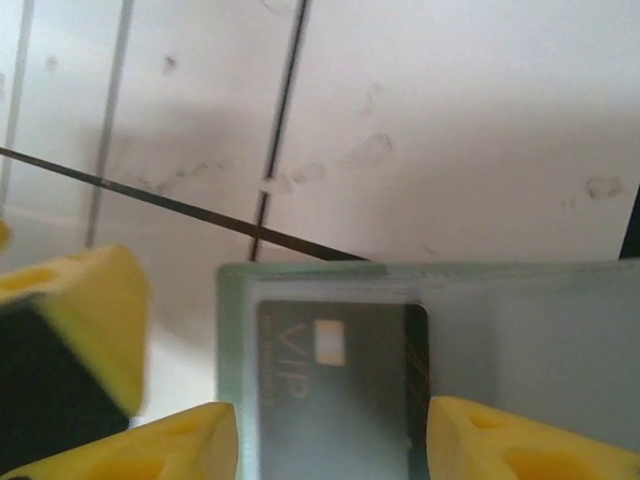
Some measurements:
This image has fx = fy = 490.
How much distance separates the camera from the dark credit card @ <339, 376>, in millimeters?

~124 mm.

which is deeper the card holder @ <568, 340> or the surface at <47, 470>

The card holder @ <568, 340>.

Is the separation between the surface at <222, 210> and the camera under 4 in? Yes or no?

No.

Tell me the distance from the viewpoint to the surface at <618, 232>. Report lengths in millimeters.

~98 mm.

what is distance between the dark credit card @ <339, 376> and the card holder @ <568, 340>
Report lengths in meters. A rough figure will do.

~0.05 m.

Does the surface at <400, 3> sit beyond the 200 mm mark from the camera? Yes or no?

No.

